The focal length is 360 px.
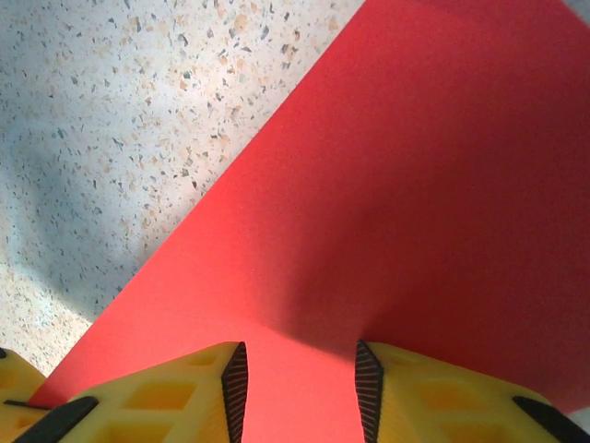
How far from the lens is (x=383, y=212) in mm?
87

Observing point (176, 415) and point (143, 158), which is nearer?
point (176, 415)

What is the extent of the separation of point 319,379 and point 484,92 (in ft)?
0.28

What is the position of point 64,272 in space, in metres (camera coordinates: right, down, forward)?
(-0.120, 0.025, 0.186)

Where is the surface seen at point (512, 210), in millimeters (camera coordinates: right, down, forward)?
(45, -3, 75)

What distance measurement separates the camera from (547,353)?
0.257 ft

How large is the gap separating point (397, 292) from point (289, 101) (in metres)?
0.06

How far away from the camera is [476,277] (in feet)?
0.27

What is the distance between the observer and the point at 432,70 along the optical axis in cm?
7.4

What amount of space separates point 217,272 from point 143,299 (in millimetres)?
37

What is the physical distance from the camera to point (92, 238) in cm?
16.5

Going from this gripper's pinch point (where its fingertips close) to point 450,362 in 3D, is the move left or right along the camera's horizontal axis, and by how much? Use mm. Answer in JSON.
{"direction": "right", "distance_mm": 37}

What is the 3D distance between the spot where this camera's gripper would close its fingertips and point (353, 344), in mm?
16

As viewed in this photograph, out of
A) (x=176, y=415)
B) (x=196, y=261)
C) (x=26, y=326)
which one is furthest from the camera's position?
(x=26, y=326)

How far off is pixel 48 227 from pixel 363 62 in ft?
0.59

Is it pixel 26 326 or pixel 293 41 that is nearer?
pixel 293 41

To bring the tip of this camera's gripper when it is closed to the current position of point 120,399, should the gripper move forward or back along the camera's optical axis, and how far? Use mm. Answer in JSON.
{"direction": "back", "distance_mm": 30}

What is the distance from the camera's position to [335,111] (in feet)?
0.28

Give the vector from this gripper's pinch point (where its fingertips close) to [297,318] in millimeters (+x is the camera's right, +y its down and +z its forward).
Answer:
(-1, -7, 12)

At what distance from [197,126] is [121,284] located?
8.7 cm

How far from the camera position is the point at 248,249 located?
0.11 meters

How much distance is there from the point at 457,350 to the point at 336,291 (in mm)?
33

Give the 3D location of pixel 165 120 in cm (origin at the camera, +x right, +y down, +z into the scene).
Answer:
(-4.6, -3.7, 12.6)

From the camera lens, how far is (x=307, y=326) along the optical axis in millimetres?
104

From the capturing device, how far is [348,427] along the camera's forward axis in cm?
10.7

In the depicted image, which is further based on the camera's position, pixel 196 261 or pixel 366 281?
pixel 196 261

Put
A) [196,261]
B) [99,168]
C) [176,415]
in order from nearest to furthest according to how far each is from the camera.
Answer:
[176,415] < [196,261] < [99,168]
